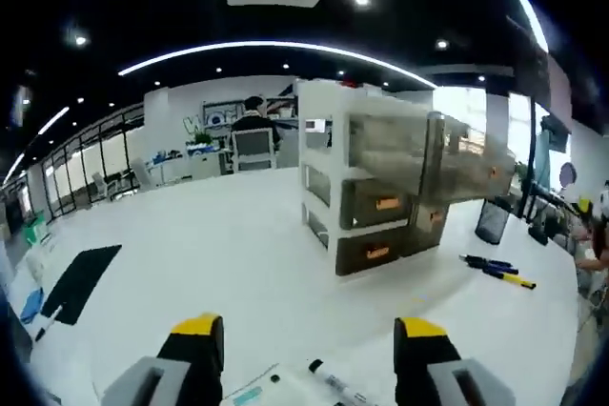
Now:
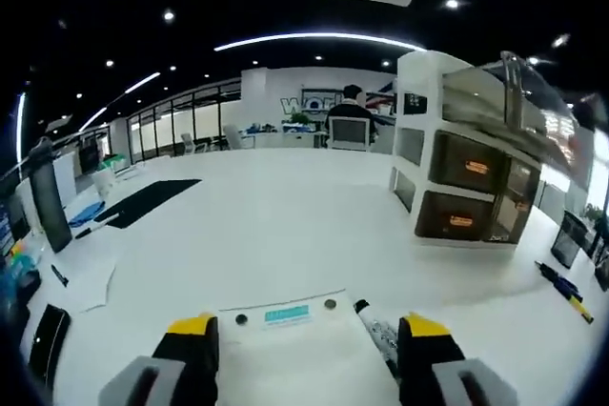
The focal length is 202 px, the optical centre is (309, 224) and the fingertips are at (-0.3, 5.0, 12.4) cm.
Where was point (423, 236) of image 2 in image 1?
[345, 275]
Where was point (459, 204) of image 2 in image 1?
[374, 238]
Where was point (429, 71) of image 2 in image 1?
[333, 109]
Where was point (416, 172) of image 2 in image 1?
[327, 216]
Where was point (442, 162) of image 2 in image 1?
[352, 209]
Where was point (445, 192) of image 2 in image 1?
[358, 235]
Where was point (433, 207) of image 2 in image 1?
[349, 249]
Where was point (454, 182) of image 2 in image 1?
[366, 223]
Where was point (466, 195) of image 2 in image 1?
[379, 230]
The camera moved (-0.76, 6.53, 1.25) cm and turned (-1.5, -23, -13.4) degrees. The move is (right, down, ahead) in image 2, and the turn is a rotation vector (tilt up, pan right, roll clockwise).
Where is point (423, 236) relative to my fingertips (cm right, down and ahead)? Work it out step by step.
In image 1: (345, 275)
Lens distortion: large, but it has little effect on this depth
Without the rotation = (345, 275) rotated by (1.5, 23, 13.4) degrees = (424, 295)
Parallax in y = 295 - 236 = 59 px
Pixels from centre = 295 - 224 = 71 px
Depth = (focal length · move down - pixels from centre · move ahead) / parallax = (202 · 6.53 - 71 · 1.25) / 59 = (1319.06 - 88.75) / 59 = 1230.31 / 59 = 20.9 cm
Right of the camera ≈ 13.5 cm
Down from the camera ≈ 1.4 cm
From the fingertips = (right, down, depth) - fingertips = (13.5, 1.4, 20.9) - (-0.3, 5.0, 12.4) = (13.8, -3.6, 8.5) cm
Would the fingertips close on that exact spot? no
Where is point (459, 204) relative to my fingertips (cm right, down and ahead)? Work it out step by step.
In image 1: (374, 238)
Lens distortion: too large to triangulate
Depth by eye ≈ 18.7 cm
Right of the camera ≈ 17.7 cm
Down from the camera ≈ -2.4 cm
From the fingertips = (right, down, depth) - fingertips = (17.7, -2.4, 18.7) - (-0.3, 5.0, 12.4) = (18.0, -7.4, 6.3) cm
Would the fingertips close on that exact spot? no
